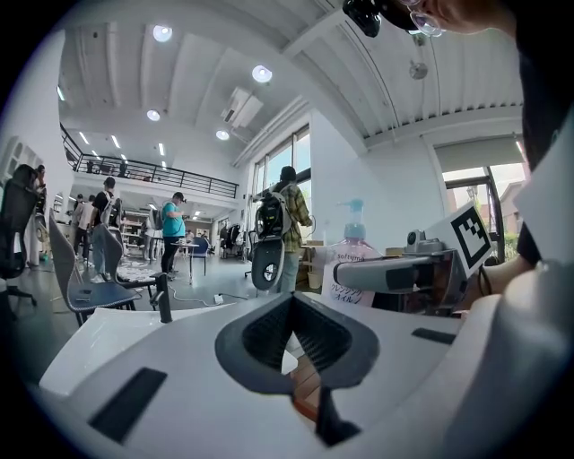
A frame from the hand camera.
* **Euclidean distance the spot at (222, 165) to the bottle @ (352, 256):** 675 centimetres.
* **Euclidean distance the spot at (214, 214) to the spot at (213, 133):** 373 centimetres.
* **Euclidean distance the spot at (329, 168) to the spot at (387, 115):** 142 centimetres.
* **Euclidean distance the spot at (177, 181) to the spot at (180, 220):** 363 centimetres.
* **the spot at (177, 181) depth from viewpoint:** 426 centimetres.
